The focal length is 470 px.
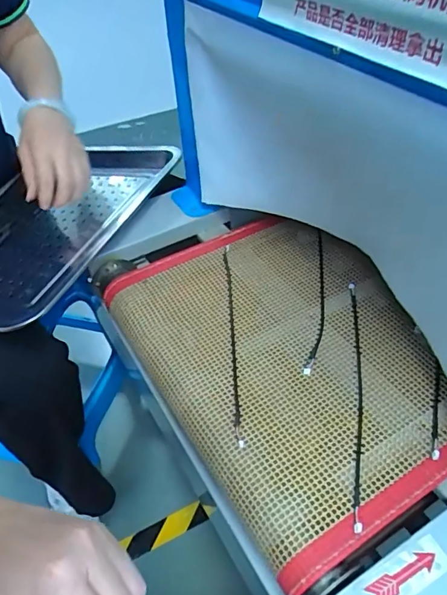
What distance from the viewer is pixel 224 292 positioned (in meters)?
0.565

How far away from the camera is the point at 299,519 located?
38.0 cm

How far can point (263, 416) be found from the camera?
1.460 ft

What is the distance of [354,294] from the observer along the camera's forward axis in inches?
21.64

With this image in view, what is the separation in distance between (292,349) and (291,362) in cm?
1.8

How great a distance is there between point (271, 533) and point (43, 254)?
0.443m

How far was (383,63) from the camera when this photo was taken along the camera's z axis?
0.306 meters

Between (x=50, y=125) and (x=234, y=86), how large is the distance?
0.869ft

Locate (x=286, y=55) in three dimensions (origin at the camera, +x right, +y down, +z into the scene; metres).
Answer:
(0.054, -0.208, 0.404)

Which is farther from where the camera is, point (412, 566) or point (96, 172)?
point (96, 172)

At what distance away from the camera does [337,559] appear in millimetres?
358

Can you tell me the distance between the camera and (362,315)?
53.1 centimetres

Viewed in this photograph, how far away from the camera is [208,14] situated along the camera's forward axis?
49.5cm

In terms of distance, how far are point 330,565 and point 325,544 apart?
0.046 ft

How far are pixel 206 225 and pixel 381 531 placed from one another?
0.436 meters

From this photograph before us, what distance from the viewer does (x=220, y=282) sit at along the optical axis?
57.7 cm

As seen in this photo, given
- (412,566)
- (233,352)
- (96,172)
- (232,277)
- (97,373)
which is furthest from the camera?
(97,373)

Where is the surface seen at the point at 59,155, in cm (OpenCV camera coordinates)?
(-21.2, -18.4, 60.8)

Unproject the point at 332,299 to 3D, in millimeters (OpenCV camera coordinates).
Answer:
(128, 2, 550)

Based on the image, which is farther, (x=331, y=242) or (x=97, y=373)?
(x=97, y=373)

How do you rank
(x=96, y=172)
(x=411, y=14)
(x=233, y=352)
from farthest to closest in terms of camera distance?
(x=96, y=172) > (x=233, y=352) > (x=411, y=14)

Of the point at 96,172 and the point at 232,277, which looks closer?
the point at 232,277

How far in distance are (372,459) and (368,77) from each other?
308 mm
